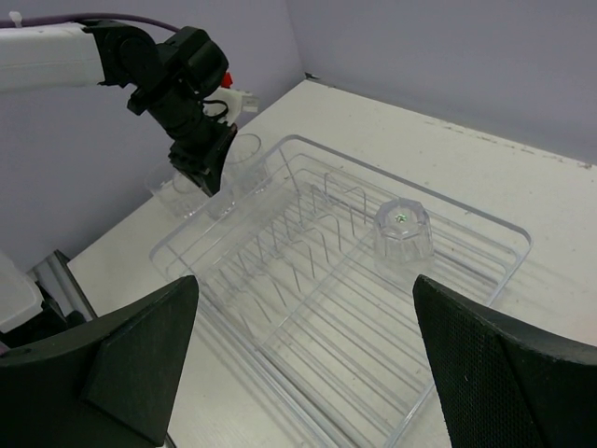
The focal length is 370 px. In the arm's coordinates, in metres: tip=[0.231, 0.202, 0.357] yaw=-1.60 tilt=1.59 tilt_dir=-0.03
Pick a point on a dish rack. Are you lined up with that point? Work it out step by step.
Dish rack: pixel (293, 287)
Where the gripper would land, going straight down: (382, 442)
Gap right in the picture ≈ -0.107 m
Gap up in the picture ≈ 0.216 m
Picture right, in the arm's axes = (cos(yaw), sin(yaw)) = (cos(-1.60), sin(-1.60)) = (-0.029, -1.000)
Picture up, in the arm's axes = (-sin(yaw), cos(yaw)) = (1.000, -0.029)
Move = gap right × picture right + gap up × picture up = -0.107 × (-0.029, -1.000) + 0.216 × (1.000, -0.029) = (0.219, 0.101) m
Target = tip + move = (0.231, 0.202) + (0.219, 0.101) = (0.450, 0.303) m
Distance to move = √(0.219² + 0.101²) = 0.241 m
Lined up (within 0.02 m)? 0.241 ≥ 0.02, so no
